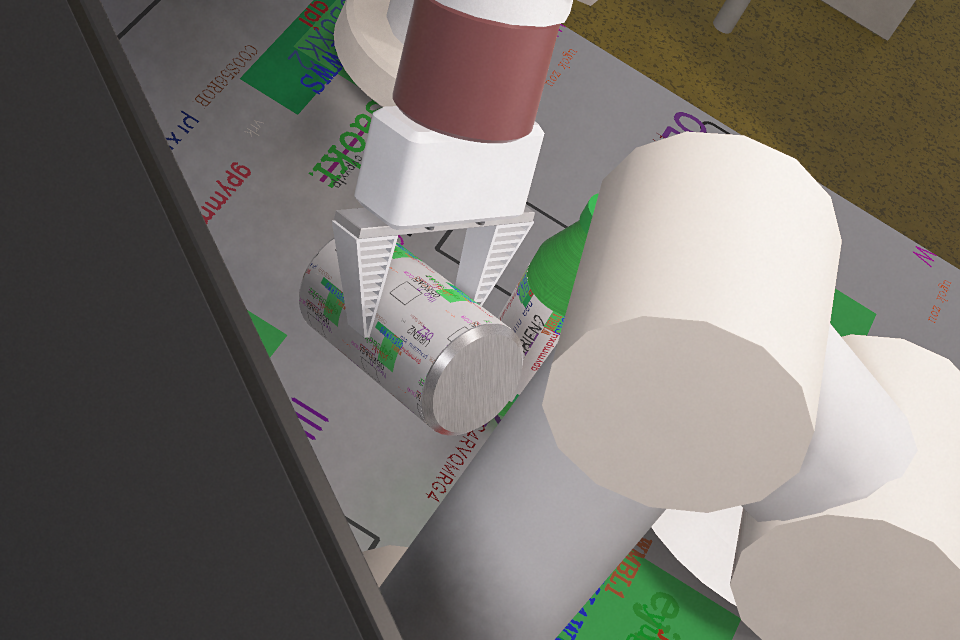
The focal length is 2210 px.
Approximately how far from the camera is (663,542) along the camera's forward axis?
135.1 centimetres

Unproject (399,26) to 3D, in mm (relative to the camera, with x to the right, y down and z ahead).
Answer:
(-56, -204, 1531)

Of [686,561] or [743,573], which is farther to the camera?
[686,561]

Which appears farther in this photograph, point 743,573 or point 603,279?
point 743,573

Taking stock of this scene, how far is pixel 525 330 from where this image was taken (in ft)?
4.395

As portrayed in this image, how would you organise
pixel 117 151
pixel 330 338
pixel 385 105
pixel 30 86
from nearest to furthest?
pixel 117 151, pixel 30 86, pixel 330 338, pixel 385 105

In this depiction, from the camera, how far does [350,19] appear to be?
5.036 ft

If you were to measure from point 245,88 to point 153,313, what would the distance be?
2.419 feet

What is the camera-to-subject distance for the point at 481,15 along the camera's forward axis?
1.063 meters

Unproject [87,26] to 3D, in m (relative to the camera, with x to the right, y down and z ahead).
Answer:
(-0.142, -0.106, 0.800)

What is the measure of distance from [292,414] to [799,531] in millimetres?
275

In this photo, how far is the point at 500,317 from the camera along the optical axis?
1.364 meters

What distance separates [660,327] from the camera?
78.7 centimetres

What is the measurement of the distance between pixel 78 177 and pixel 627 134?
845 millimetres

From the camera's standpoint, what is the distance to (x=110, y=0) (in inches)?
59.21

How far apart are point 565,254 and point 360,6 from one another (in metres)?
0.328

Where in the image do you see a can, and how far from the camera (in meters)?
(420, 341), 1.127 meters

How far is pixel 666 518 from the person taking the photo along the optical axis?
136.8 cm
